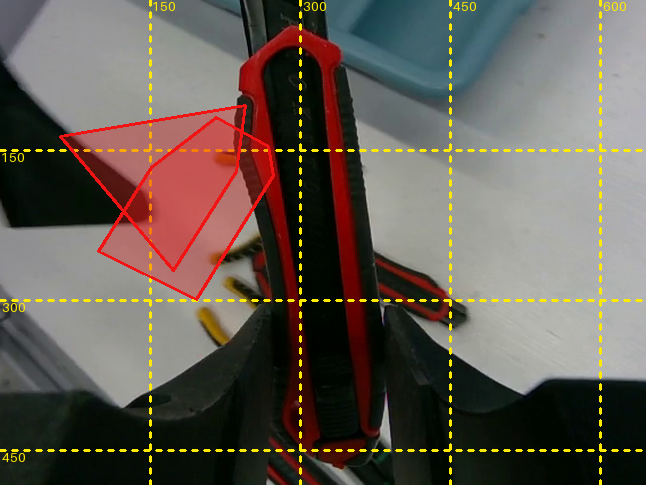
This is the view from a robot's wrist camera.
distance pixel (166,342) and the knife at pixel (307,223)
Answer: Around 13.5 inches
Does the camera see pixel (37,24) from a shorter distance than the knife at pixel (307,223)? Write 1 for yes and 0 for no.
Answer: 0
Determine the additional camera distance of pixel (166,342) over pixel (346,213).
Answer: Around 11.8 inches
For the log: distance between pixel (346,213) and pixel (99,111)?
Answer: Around 19.1 inches
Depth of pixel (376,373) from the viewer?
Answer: Around 5.1 inches
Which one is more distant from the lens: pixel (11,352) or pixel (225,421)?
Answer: Pixel (11,352)
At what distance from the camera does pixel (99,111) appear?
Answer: Around 20.0 inches
